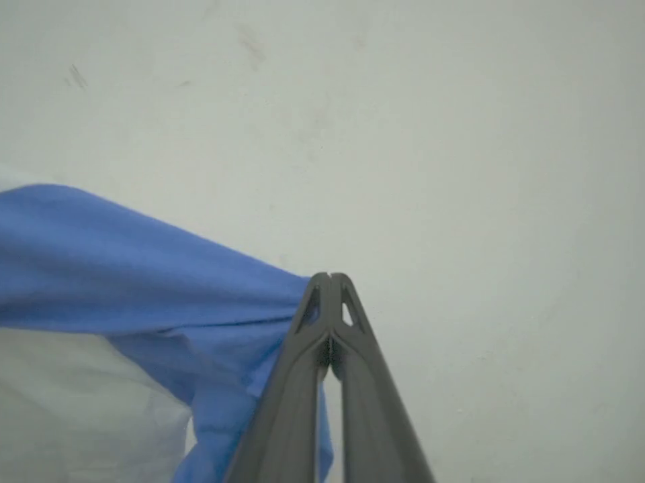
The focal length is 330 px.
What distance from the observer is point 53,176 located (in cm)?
22.3

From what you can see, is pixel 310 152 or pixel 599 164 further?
pixel 599 164

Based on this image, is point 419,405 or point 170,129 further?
point 419,405

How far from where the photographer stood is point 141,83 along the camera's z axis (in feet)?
0.705

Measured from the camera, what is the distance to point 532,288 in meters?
0.308

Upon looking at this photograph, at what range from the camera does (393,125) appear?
0.979 ft

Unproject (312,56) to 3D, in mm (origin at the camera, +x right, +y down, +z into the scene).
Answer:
(-9, -160, 284)

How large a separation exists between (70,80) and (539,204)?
0.390 m

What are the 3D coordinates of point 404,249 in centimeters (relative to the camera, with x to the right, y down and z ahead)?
(6.5, 0.6, 26.2)

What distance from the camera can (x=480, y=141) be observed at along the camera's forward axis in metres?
0.305

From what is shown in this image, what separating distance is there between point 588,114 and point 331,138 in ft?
0.849

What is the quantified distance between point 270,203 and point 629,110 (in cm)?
36.2

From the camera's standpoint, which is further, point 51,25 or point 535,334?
point 535,334

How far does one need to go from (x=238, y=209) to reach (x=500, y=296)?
0.797 feet

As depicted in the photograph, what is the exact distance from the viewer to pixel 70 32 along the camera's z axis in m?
0.207

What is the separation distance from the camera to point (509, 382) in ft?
1.099

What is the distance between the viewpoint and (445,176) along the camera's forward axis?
304 millimetres

